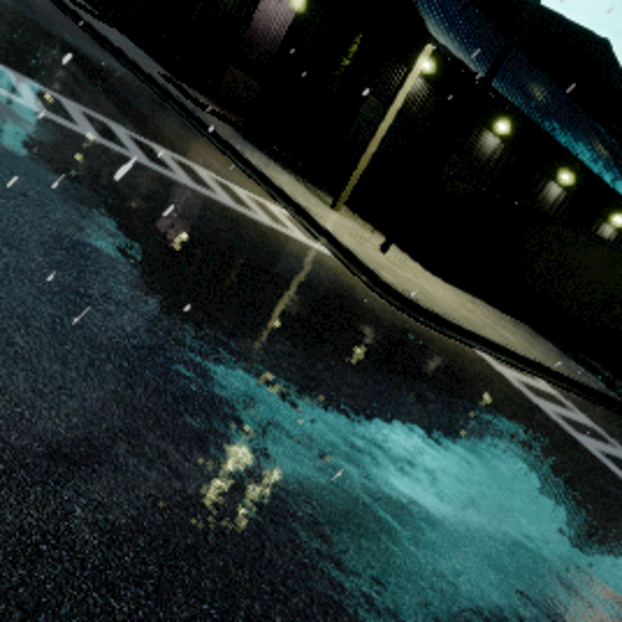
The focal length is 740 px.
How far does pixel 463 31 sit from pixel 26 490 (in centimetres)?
2504

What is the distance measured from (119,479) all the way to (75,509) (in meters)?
0.56

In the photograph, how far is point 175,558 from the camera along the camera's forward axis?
4337 mm

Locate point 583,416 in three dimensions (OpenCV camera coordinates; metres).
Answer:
(6.64, 2.64, 17.85)

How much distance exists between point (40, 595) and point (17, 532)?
1.52 ft

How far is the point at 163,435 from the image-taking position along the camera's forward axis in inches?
225

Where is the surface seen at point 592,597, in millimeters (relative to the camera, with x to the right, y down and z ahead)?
(3032, 3062, 7458)

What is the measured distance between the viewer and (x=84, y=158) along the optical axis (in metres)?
12.8

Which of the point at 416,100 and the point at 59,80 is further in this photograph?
the point at 416,100

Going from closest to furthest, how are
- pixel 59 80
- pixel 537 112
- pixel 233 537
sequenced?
pixel 233 537 → pixel 59 80 → pixel 537 112

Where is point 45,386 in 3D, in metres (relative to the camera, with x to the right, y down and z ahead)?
(-1.93, 0.58, 5.43)

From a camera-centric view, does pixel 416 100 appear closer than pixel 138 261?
No

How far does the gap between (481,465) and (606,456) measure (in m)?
6.74

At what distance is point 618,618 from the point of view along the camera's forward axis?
7.31m

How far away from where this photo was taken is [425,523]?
6867 mm

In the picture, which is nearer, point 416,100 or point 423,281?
point 423,281

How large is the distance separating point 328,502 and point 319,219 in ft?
47.9

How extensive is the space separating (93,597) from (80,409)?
6.41 feet

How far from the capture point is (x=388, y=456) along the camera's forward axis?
8.00 m

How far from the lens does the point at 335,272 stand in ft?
53.8

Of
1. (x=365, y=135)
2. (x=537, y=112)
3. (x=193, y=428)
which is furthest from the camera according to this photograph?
(x=365, y=135)

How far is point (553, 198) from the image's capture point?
36.7m

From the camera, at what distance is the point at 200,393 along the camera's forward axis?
22.3 feet
